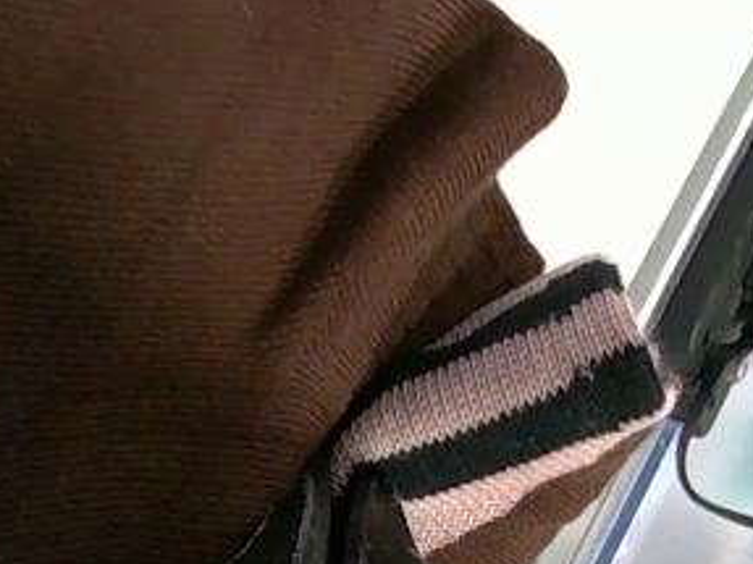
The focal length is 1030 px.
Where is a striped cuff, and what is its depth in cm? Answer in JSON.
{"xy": [539, 381], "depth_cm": 14.0}
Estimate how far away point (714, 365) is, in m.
0.312
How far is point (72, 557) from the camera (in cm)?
11.6
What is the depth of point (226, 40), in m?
0.110
